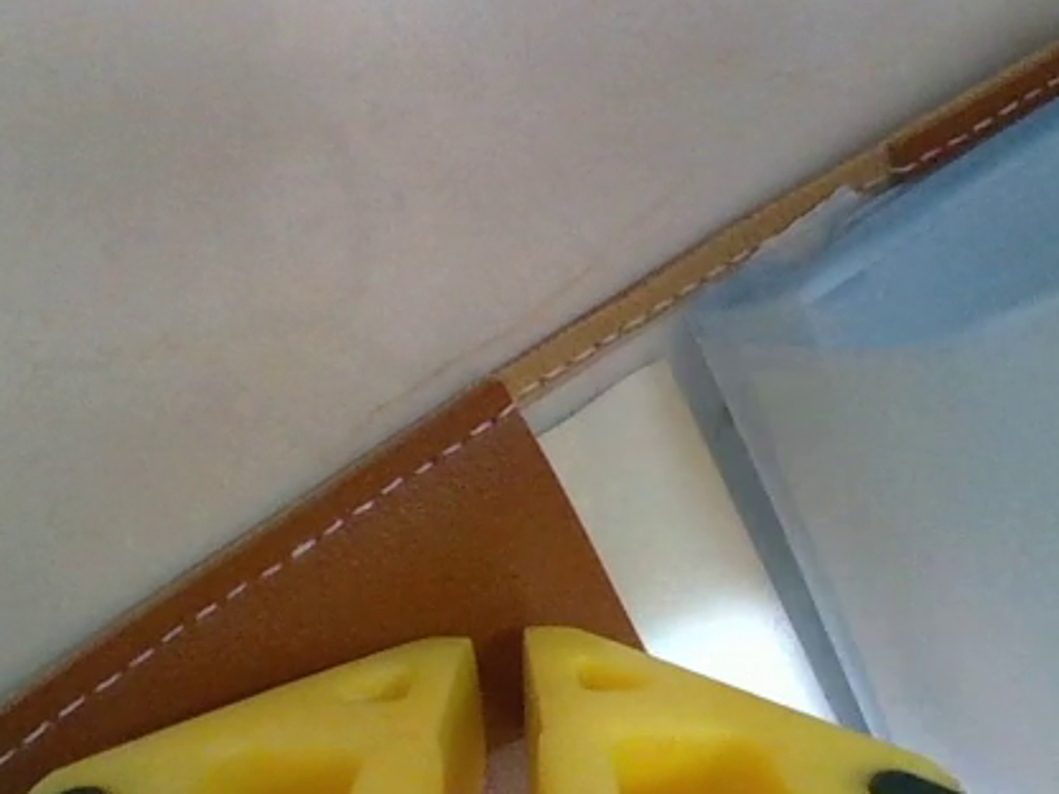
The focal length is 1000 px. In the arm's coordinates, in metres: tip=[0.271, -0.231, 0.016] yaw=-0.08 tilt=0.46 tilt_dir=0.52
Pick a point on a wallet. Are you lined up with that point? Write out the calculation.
Wallet: pixel (449, 535)
Where the gripper would land: (486, 676)
Error right in the image ≈ -0.004 m
Error up in the image ≈ 0.015 m
Image right, in the arm's axes = (cos(yaw), sin(yaw)) = (cos(-0.08), sin(-0.08)) = (0.997, -0.080)
Image up, in the arm's axes = (-sin(yaw), cos(yaw)) = (0.080, 0.997)
Move = error right × image right + error up × image up = -0.004 × (0.997, -0.080) + 0.015 × (0.080, 0.997) = (-0.003, 0.015) m
Target = tip + move = (0.271, -0.231) + (-0.003, 0.015) = (0.268, -0.216) m
Distance to move = √((-0.003)² + 0.015²) = 0.015 m
Lined up (within 0.02 m)? 0.015 < 0.02, so yes
